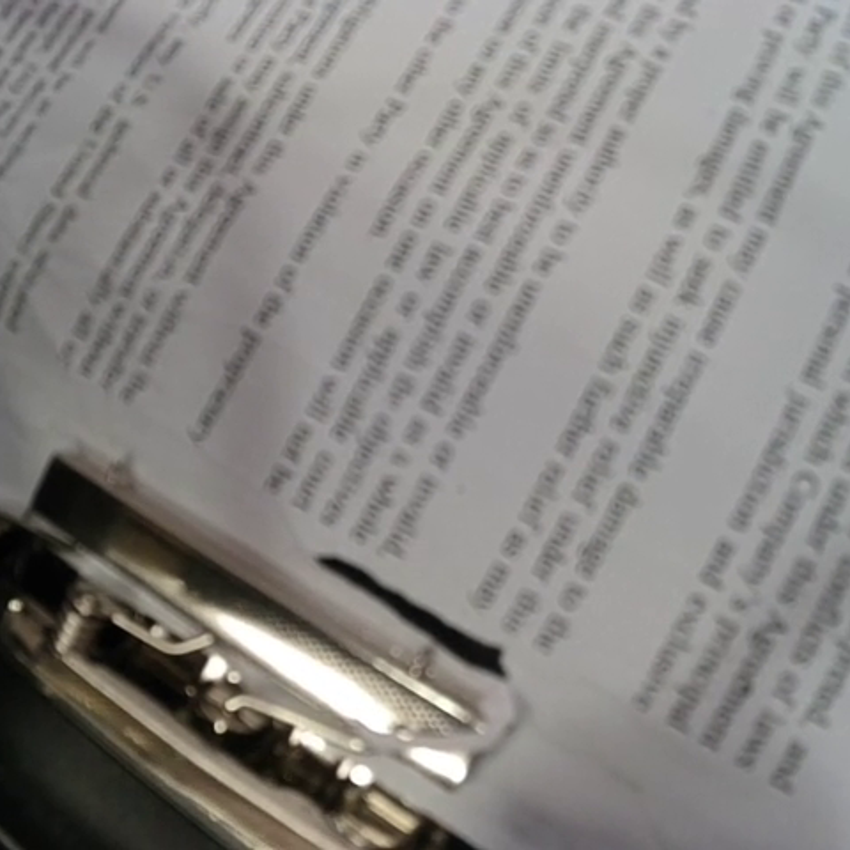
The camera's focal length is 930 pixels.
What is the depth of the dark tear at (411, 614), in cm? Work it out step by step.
Real span ≈ 2.7 cm
Edges: (316, 560), (504, 668)
Span in the image = √((504 - 316)² + (668 - 560)²) = 217 px
Depth = focal length · real span / span in the image = 930 · 2.7 / 217 = 11.6 cm
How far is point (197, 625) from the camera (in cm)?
11.9
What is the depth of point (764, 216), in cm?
10.8
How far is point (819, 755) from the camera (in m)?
0.095
